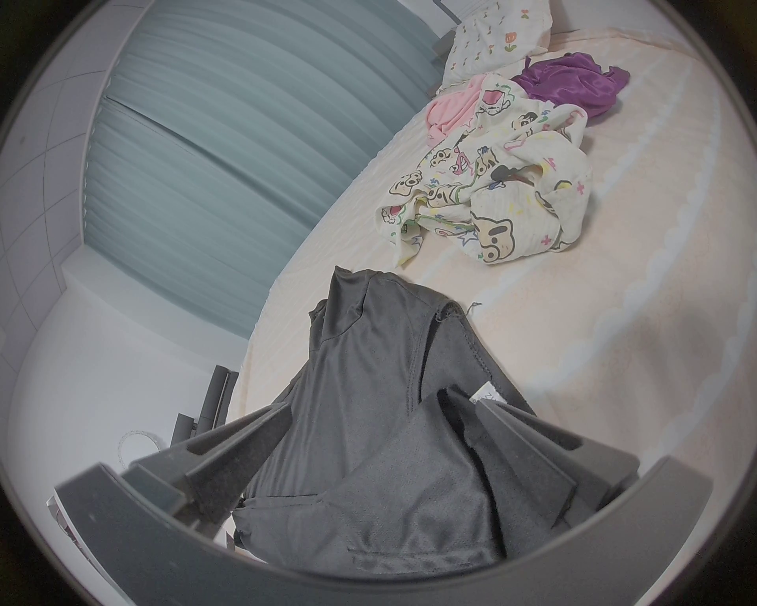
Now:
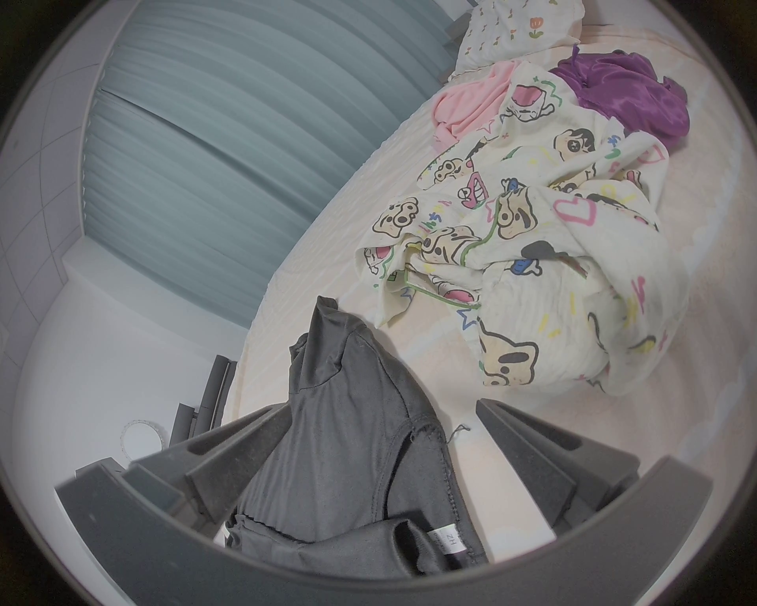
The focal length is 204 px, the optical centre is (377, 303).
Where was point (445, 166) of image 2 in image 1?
[438, 155]
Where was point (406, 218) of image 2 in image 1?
[414, 181]
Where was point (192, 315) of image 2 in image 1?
[191, 325]
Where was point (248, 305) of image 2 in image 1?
[248, 315]
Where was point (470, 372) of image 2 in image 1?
[473, 268]
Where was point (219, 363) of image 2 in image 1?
[219, 374]
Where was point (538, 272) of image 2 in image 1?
[503, 186]
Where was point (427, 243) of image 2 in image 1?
[431, 193]
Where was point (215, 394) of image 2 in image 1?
[215, 404]
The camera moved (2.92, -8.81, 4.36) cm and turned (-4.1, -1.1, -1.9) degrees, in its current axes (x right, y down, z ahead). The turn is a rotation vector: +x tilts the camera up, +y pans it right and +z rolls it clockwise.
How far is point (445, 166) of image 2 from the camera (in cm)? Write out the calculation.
In image 1: (438, 155)
Lens distortion: too large to triangulate
Estimated depth ≈ 22.4 cm
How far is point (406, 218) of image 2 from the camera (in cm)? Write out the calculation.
In image 1: (414, 181)
Lens distortion: too large to triangulate
Estimated depth ≈ 16.7 cm
